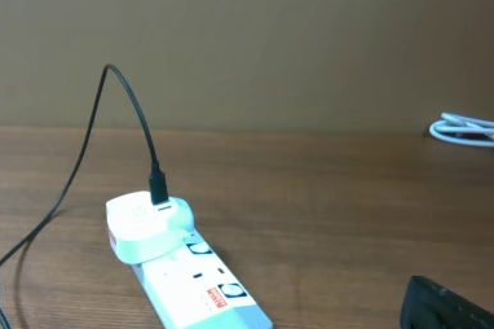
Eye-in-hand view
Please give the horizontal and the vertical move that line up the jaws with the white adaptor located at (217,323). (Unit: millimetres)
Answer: 11 right, 160 down
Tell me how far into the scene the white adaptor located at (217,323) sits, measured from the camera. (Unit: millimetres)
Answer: 285
